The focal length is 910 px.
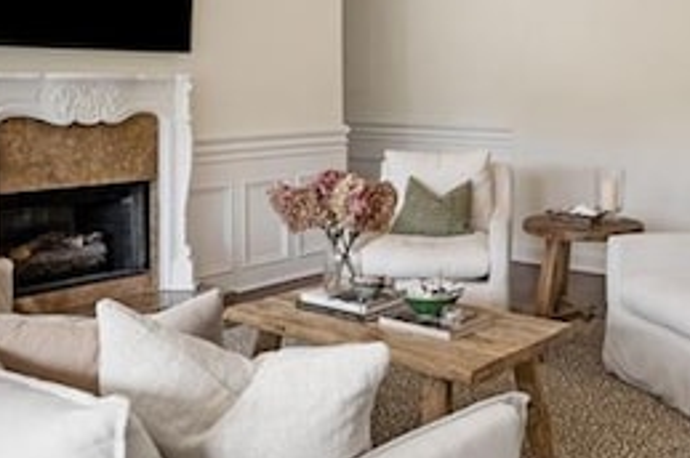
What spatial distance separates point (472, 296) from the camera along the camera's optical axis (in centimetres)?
400

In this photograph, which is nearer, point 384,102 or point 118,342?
point 118,342

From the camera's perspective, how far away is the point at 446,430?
4.71 feet

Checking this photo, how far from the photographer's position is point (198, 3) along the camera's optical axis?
479 centimetres

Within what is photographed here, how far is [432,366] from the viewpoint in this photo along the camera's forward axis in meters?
2.55

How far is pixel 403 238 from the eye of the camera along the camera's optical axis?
4348 mm

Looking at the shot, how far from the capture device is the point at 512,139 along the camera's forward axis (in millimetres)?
5884

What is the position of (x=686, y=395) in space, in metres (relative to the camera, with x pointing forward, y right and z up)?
(3.19, 1.18, -0.57)

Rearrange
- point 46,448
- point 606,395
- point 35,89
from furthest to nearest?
point 35,89
point 606,395
point 46,448

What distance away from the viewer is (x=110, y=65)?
449 centimetres

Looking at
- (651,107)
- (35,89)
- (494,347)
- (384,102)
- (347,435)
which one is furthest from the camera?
(384,102)

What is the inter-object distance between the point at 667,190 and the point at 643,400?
7.10ft

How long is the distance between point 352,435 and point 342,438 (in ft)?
0.06

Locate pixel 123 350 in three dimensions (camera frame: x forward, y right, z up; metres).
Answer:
(1.44, -0.33, -0.18)

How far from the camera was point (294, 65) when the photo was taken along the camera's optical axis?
5.34 m

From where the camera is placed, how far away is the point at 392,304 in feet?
10.0

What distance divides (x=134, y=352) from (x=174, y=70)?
138 inches

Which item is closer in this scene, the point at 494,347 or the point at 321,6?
the point at 494,347

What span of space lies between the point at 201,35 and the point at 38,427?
3899 mm

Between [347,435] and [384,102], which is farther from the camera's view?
[384,102]

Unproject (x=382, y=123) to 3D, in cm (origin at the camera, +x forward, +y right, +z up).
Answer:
(658, 28, 77)

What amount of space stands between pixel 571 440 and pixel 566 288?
6.30 ft

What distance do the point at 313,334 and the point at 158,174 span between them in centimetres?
208
